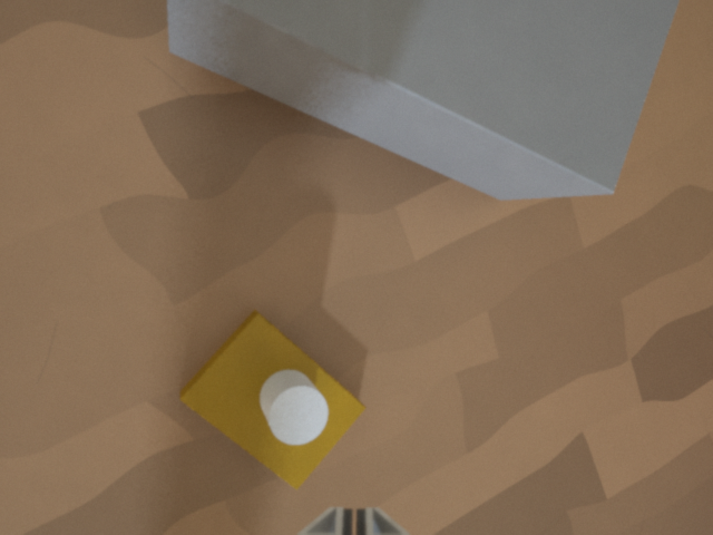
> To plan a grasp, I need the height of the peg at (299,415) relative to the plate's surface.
around 1.0 inches
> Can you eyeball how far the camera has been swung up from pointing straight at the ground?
around 19 deg
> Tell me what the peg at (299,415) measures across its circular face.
around 1.0 inches
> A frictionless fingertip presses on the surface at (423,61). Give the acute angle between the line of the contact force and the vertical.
around 0 deg
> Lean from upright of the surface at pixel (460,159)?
around 0 deg
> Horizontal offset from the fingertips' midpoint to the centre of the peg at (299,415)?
around 0.3 inches
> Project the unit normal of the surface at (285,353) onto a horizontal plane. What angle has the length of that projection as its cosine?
around 90 deg
